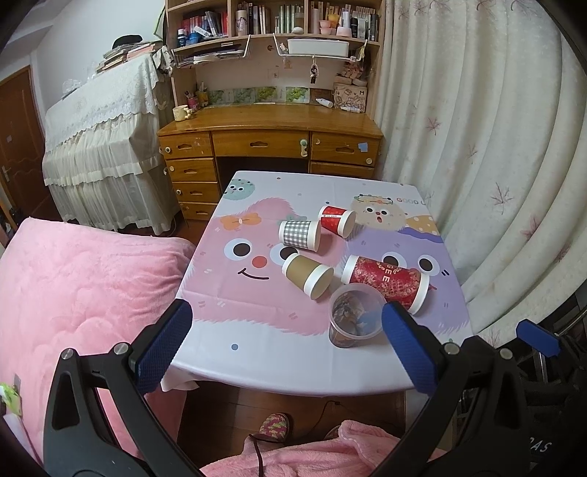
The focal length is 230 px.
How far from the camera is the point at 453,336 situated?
40.6 cm

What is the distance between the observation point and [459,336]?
40.3cm
